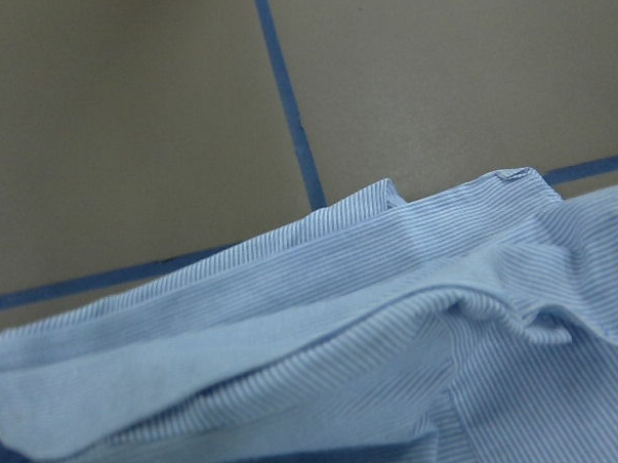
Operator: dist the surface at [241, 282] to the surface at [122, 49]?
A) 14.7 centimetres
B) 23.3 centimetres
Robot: B) 23.3 centimetres
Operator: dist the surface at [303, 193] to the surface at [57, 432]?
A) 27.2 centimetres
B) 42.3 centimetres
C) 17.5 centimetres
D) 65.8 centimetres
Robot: C) 17.5 centimetres
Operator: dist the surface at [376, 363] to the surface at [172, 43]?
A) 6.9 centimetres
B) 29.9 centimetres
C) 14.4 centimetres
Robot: B) 29.9 centimetres
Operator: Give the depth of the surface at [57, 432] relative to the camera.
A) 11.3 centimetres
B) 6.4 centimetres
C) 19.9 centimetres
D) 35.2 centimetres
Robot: C) 19.9 centimetres
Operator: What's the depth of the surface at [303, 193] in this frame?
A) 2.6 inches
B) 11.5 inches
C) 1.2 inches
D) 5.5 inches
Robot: B) 11.5 inches
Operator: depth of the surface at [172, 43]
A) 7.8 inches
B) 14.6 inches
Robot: B) 14.6 inches
